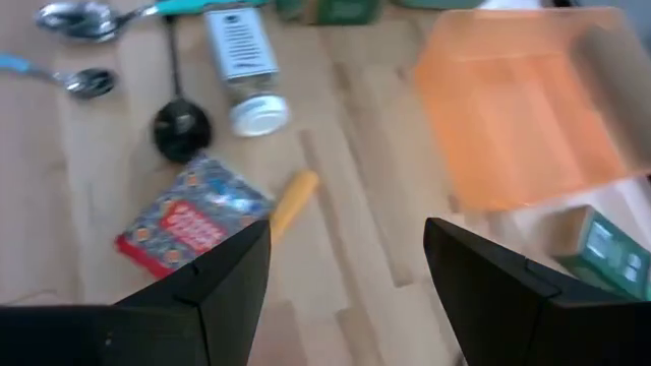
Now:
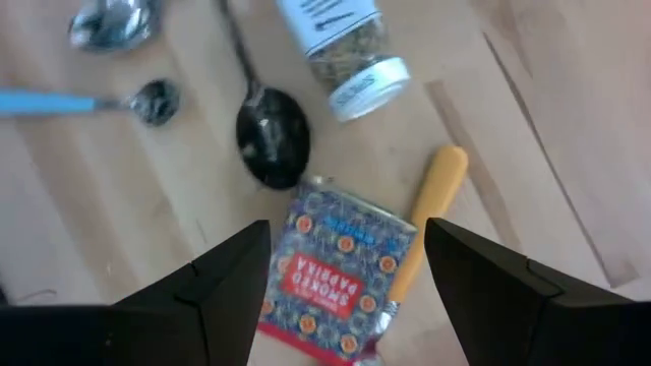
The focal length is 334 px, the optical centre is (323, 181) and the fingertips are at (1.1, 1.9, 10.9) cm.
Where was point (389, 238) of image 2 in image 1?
[255, 203]
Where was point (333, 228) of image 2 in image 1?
[214, 187]
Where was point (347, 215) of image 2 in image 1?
[228, 180]
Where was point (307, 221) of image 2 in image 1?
[195, 179]
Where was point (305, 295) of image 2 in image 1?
[177, 233]
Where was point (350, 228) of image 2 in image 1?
[227, 190]
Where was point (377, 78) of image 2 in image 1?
[267, 103]
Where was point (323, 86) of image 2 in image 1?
[229, 104]
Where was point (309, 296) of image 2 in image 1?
[180, 235]
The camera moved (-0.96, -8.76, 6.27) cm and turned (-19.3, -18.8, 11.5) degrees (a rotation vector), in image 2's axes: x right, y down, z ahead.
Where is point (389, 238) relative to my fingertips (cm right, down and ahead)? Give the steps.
In image 1: (255, 203)
Lens distortion: small
Corrected for the turn = (255, 203) rotated by (19.3, 18.8, -11.5) degrees = (360, 91)
Disparity in y = 91 - 238 = -147 px
Pixels from centre = 91 - 181 = -90 px
Depth = (focal length · move down - pixels from centre · move ahead) / disparity = (334 · (-8.76) - (-90) · 6.27) / (-147) = (-2925.84 - (-564.3)) / (-147) = -2361.54 / (-147) = 16.1 cm
Right of the camera = (x - centre x) · depth / focal length = (389 - 323) · 16.1 / 334 = 3.2 cm
Down from the camera = (y - centre y) · depth / focal length = (238 - 181) · 16.1 / 334 = 2.7 cm
From the fingertips = (right, down, depth) - fingertips = (3.2, 2.7, 16.1) - (1.1, 1.9, 10.9) = (2.1, 0.8, 5.2) cm
Between the fingers? no
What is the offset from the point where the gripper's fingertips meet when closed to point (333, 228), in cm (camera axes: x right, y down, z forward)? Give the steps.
In image 1: (214, 187)
Lens distortion: small
Corrected for the turn = (214, 187) rotated by (19.3, 18.8, -11.5) degrees = (317, 84)
Disparity in y = 84 - 228 = -144 px
Pixels from centre = 84 - 181 = -97 px
Depth = (focal length · move down - pixels from centre · move ahead) / disparity = (334 · (-8.76) - (-97) · 6.27) / (-144) = (-2925.84 - (-608.19)) / (-144) = -2317.65 / (-144) = 16.1 cm
Right of the camera = (x - centre x) · depth / focal length = (333 - 323) · 16.1 / 334 = 0.5 cm
Down from the camera = (y - centre y) · depth / focal length = (228 - 181) · 16.1 / 334 = 2.3 cm
From the fingertips = (right, down, depth) - fingertips = (0.5, 2.3, 16.1) - (1.1, 1.9, 10.9) = (-0.6, 0.4, 5.2) cm
Between the fingers? no
